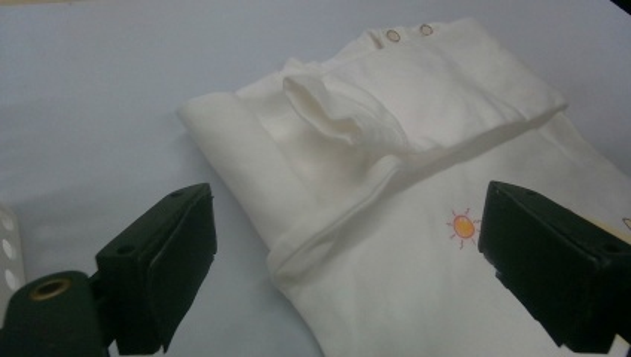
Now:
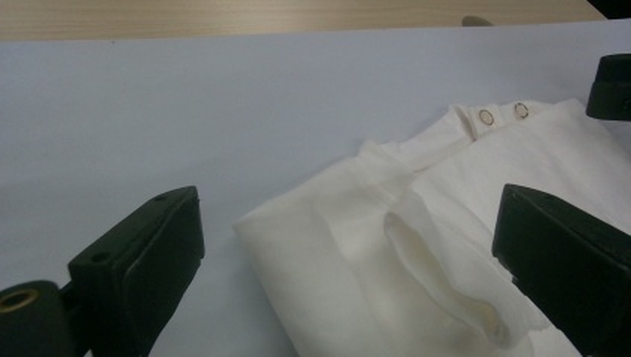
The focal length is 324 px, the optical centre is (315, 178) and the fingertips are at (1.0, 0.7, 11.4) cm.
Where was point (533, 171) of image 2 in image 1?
[429, 68]
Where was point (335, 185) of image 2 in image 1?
[263, 90]
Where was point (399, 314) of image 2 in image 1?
[318, 171]
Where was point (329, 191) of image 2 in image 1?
[260, 94]
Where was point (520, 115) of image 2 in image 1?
[424, 33]
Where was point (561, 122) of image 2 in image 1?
[459, 35]
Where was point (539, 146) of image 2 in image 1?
[439, 54]
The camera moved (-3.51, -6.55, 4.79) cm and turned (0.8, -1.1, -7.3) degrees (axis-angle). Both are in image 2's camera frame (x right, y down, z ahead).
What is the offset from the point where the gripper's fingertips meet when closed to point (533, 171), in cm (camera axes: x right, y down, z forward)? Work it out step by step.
In image 1: (429, 68)
Lens distortion: small
Without the rotation = (429, 68) rotated by (-0.8, 1.1, 7.3) degrees = (448, 88)
Shift in x = 448 − 533 = -85 px
Pixels from centre = 448 − 315 = 133 px
Depth = (focal length × move right − pixels from centre × move ahead) ÷ shift = (324 × (-3.51) − 133 × 4.79) ÷ (-85) = (-1137.24 − 637.07) ÷ (-85) = -1774.31 ÷ (-85) = 20.9 cm
Right of the camera = (x − centre x) × depth ÷ focal length = (533 − 315) × 20.9 ÷ 324 = 14.1 cm
Down from the camera = (y − centre y) × depth ÷ focal length = (171 − 178) × 20.9 ÷ 324 = -0.5 cm
From the fingertips = (right, down, depth) − fingertips = (14.1, -0.5, 20.9) − (1.0, 0.7, 11.4) = (13.1, -1.2, 9.5) cm
Is that point where the fingertips would close? no
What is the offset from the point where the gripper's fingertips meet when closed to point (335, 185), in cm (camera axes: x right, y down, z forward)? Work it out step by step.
In image 1: (263, 90)
Lens distortion: small
Without the rotation = (263, 90) rotated by (-0.8, 1.1, 7.3) degrees = (281, 90)
Shift in y = 90 − 185 = -95 px
Pixels from centre = 90 − 178 = -88 px
Depth = (focal length × move down − pixels from centre × move ahead) ÷ shift = (324 × (-6.55) − (-88) × 4.79) ÷ (-95) = (-2122.2 − (-421.52)) ÷ (-95) = -1700.68 ÷ (-95) = 17.9 cm
Right of the camera = (x − centre x) × depth ÷ focal length = (335 − 315) × 17.9 ÷ 324 = 1.1 cm
Down from the camera = (y − centre y) × depth ÷ focal length = (185 − 178) × 17.9 ÷ 324 = 0.4 cm
From the fingertips = (right, down, depth) − fingertips = (1.1, 0.4, 17.9) − (1.0, 0.7, 11.4) = (0.1, -0.3, 6.5) cm
Is that point where the fingertips would close? no
